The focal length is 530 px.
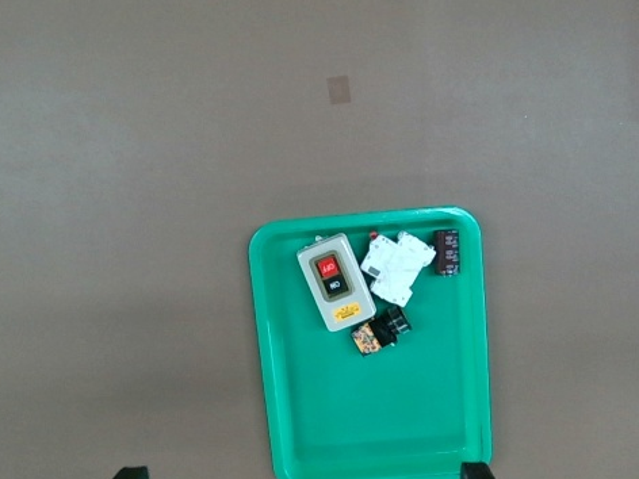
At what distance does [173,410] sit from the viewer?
2.119 feet

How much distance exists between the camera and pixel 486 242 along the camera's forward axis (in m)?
0.610

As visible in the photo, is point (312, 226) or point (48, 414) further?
point (48, 414)

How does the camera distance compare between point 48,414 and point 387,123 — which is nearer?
point 387,123

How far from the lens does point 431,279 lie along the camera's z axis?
613 mm

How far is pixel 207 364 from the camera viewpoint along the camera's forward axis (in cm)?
63.9

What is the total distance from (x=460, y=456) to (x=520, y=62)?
47.0cm

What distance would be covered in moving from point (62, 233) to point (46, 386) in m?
0.194

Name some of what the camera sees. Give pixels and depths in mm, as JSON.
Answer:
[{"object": "green tray", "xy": [371, 467], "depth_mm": 625}]

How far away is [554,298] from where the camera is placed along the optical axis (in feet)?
2.006

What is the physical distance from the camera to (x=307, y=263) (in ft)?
1.874

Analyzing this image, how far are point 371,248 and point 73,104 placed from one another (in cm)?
37.8

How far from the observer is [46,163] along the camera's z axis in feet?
2.060

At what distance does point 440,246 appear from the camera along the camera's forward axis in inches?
23.22

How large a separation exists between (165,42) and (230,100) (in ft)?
0.314

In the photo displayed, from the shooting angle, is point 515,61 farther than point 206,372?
No

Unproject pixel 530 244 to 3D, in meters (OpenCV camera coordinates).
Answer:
(0.248, 0.006, 0.608)

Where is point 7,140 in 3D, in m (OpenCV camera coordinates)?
(-0.360, -0.114, 0.628)
